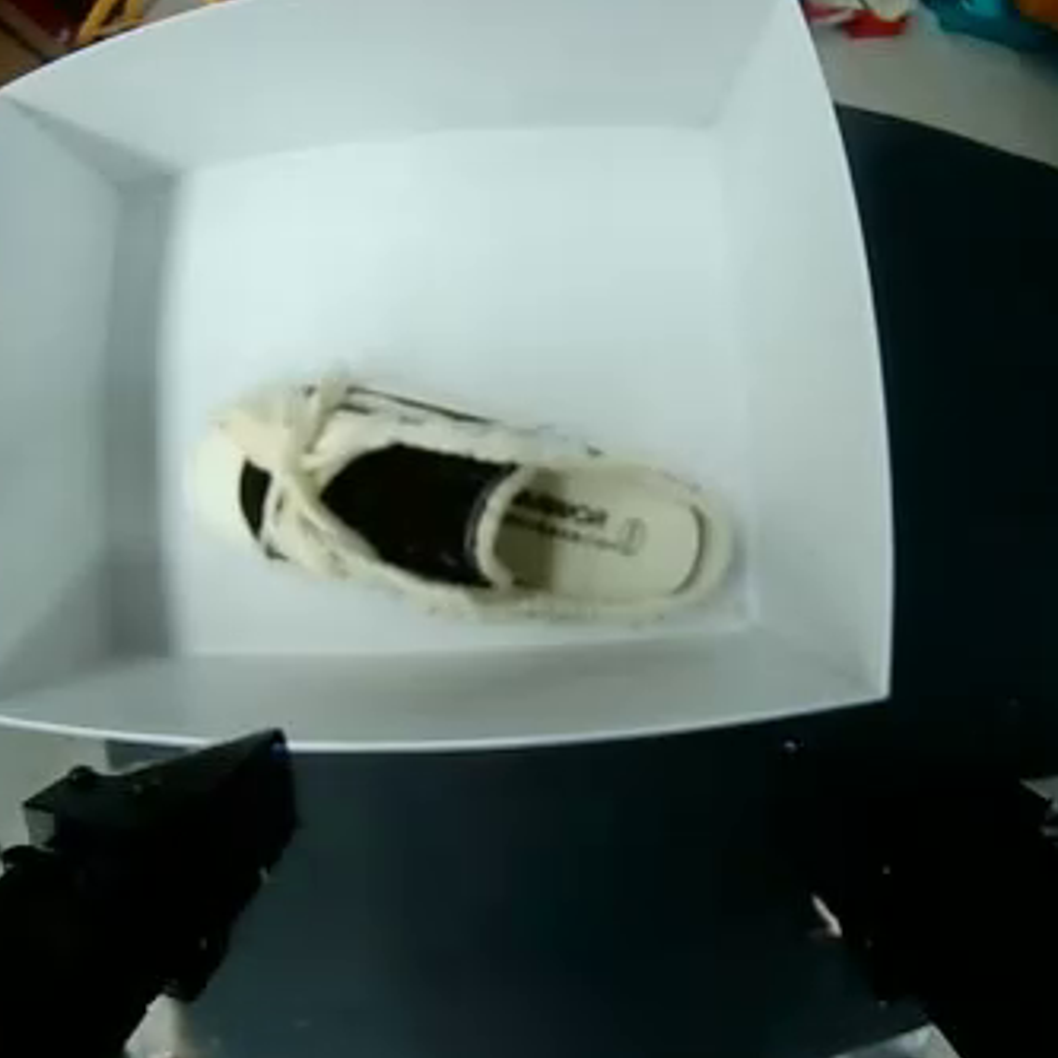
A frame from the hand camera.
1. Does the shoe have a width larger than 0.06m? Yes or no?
yes
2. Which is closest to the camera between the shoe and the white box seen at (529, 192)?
the shoe
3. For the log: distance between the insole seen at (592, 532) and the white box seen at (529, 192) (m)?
0.190m
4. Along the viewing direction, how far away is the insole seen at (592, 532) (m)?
0.316m
